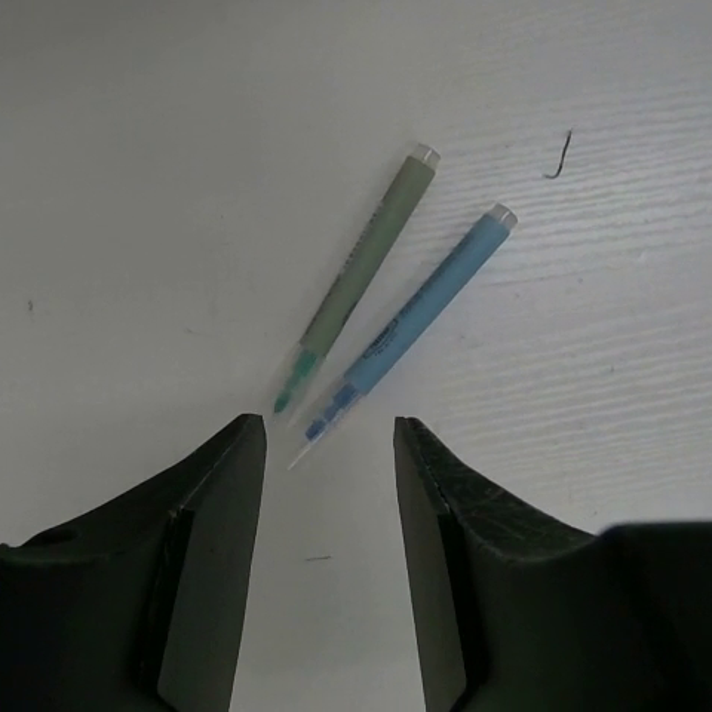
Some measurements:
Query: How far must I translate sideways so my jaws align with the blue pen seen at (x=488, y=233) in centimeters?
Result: 5.4 cm right
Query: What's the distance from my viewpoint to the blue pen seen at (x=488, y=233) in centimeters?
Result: About 19.8 cm
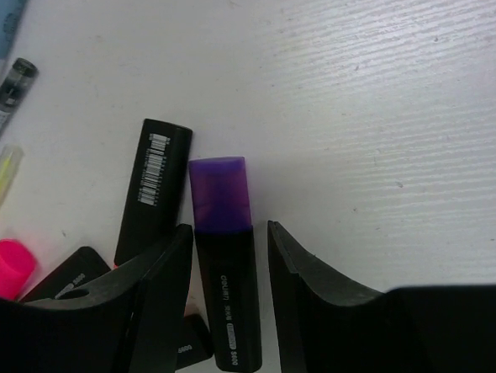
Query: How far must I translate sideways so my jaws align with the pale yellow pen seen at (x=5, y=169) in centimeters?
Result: 12.2 cm left
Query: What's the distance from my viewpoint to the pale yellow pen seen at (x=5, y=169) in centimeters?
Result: About 17.8 cm
